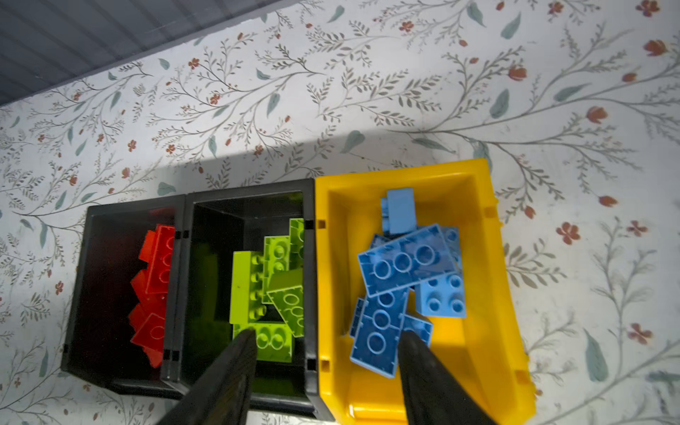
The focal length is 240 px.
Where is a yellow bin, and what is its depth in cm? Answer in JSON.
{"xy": [478, 349], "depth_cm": 17.8}
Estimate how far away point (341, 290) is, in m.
0.193
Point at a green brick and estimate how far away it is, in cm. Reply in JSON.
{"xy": [275, 337], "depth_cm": 23.5}
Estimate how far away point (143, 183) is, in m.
0.332
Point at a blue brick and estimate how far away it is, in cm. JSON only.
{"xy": [414, 257], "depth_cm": 17.3}
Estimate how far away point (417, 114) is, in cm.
25.9
